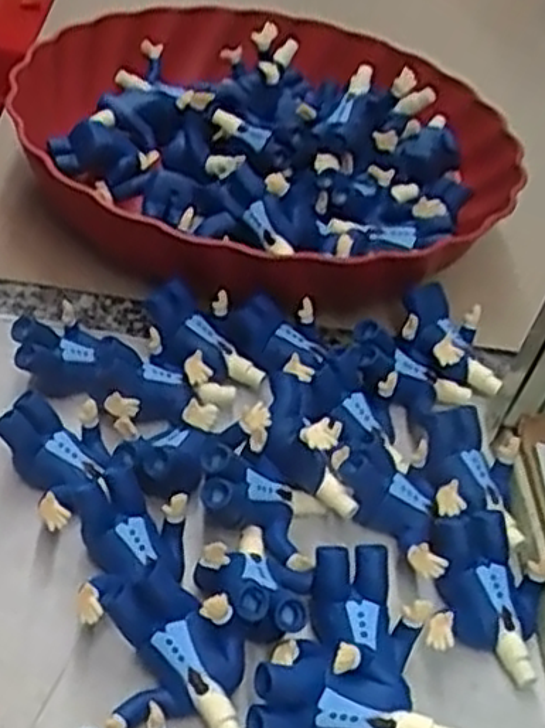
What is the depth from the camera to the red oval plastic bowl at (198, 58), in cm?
45.6
